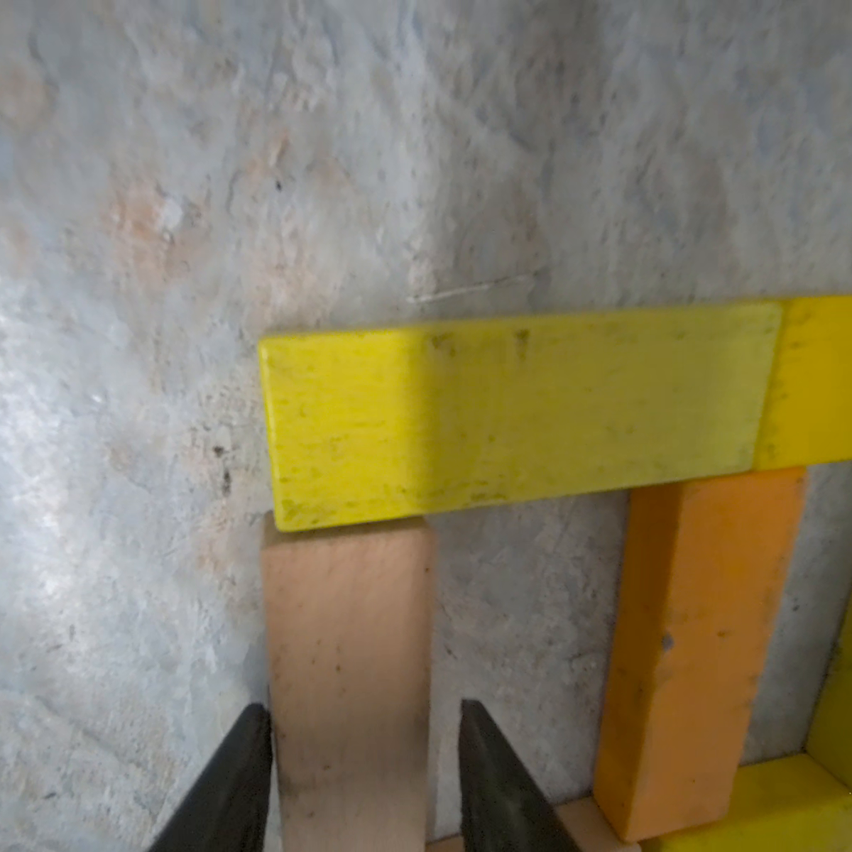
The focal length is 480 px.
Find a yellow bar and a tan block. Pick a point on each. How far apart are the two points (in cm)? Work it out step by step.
Yellow bar: at (507, 412), depth ≈ 8.1 cm
Tan block: at (348, 626), depth ≈ 7.9 cm
Offset across the image ≈ 4.2 cm
Depth offset = 8.1 − 7.9 = 0.2 cm
Distance = √(offset across the image² + depth offset²) = √(4.2² + 0.2²) = 4.2 cm
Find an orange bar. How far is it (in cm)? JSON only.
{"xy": [700, 650], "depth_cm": 10.4}
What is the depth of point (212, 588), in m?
0.098
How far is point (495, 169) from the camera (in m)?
0.086
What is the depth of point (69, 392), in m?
0.083
